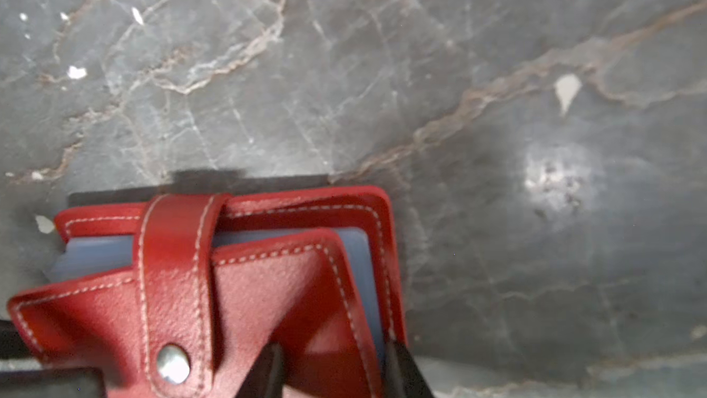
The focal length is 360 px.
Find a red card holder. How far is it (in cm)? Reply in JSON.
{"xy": [223, 300], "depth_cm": 8.8}
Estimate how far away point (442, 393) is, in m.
0.103
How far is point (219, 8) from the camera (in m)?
0.085
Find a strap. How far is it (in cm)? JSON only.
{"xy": [177, 223], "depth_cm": 8.9}
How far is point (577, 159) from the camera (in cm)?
7.6
